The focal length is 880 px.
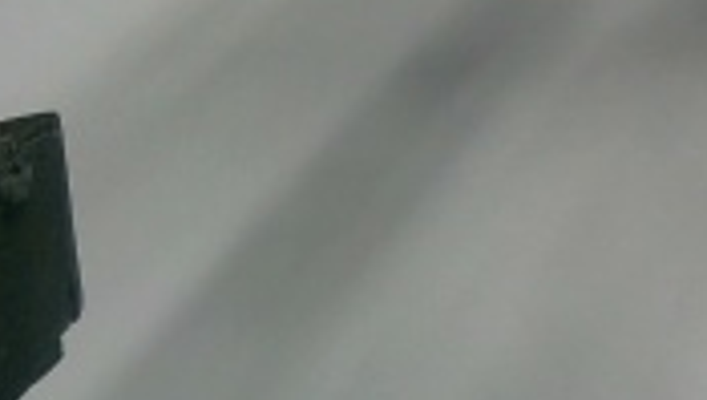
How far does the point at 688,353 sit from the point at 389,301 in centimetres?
8.5

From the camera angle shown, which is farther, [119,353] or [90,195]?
[90,195]

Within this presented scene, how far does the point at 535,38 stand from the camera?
12.00 inches

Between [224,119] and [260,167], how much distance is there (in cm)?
2.4

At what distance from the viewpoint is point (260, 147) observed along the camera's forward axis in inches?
11.53

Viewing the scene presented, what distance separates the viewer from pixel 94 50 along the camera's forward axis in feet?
1.061

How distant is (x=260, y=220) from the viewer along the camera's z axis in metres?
0.279

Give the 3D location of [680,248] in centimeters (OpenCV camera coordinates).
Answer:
(9.8, 1.4, 25.8)

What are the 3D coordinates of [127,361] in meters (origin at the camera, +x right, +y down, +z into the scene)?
(-0.064, 0.045, 0.260)

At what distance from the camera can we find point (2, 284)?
0.070 m

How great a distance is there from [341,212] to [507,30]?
0.303 feet

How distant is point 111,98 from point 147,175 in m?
0.037

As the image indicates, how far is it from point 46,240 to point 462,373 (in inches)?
7.30

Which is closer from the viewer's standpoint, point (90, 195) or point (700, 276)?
point (700, 276)

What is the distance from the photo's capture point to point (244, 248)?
27.5cm

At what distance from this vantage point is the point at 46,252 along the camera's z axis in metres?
0.076

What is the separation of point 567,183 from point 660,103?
46 mm

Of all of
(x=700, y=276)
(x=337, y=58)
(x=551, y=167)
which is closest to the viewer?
(x=700, y=276)

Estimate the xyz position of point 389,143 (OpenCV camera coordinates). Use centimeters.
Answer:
(1.2, -1.9, 28.9)

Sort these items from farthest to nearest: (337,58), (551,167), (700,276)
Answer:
(337,58) > (551,167) > (700,276)

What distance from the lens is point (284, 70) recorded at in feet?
1.014

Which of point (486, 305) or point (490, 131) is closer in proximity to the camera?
point (486, 305)

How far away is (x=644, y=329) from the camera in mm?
247
